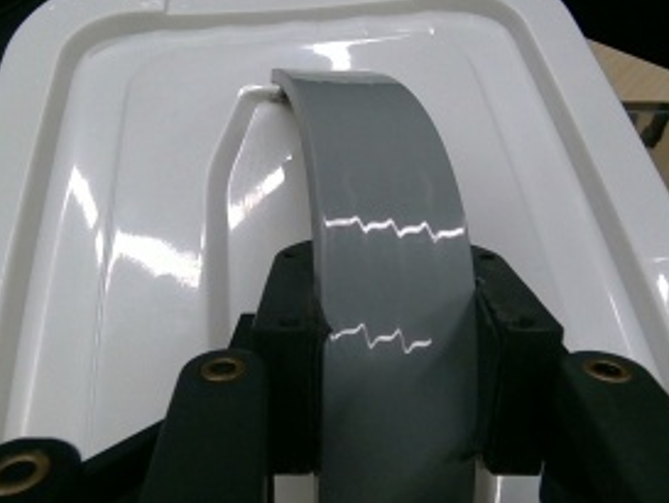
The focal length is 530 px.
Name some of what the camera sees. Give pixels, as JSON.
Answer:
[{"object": "grey handle", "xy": [385, 249]}, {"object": "lid", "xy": [104, 249]}]

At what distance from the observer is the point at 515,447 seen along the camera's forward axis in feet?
0.260

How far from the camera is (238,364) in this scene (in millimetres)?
72

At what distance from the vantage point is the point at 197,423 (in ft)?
0.200

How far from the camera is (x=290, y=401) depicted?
78mm

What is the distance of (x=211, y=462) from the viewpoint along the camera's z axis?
0.055 m

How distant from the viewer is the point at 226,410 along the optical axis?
2.49 inches
